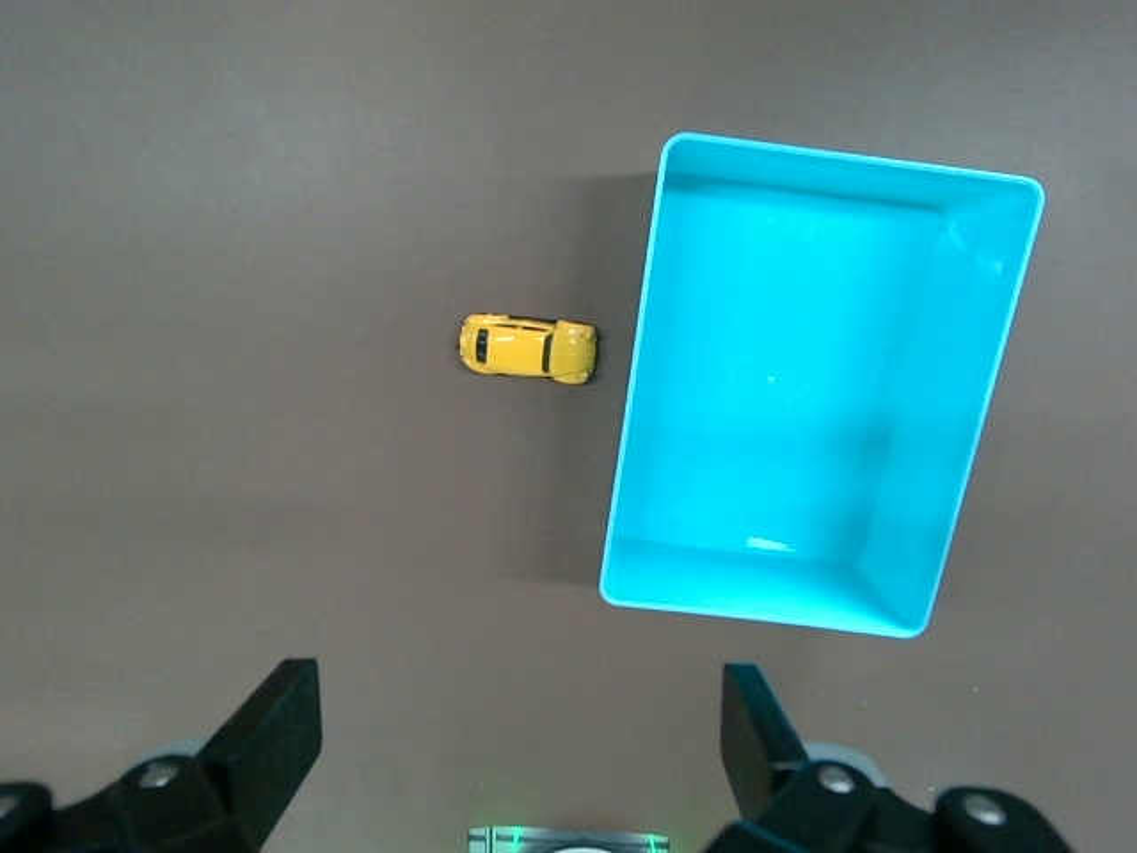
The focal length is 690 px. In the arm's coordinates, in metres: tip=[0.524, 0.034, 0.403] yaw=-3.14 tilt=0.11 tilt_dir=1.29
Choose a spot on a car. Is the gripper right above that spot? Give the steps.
Car: at (500, 345)
Spot straight below the gripper: (569, 394)
Offset right in the image ≈ -0.051 m
Offset up in the image ≈ 0.043 m
Image right, in the arm's axes = (cos(yaw), sin(yaw)) = (cos(-3.14), sin(-3.14)) = (-1.000, -0.002)
Image up, in the arm's axes = (-sin(yaw), cos(yaw)) = (0.002, -1.000)
Move = offset right × image right + offset up × image up = -0.051 × (-1.000, -0.002) + 0.043 × (0.002, -1.000) = (0.051, -0.043) m
Target = tip + move = (0.524, 0.034) + (0.051, -0.043) = (0.575, -0.009) m
Distance to move = √(0.051² + (-0.043)²) = 0.067 m
Lined up (within 0.02 m)? 0.067 ≥ 0.02, so no
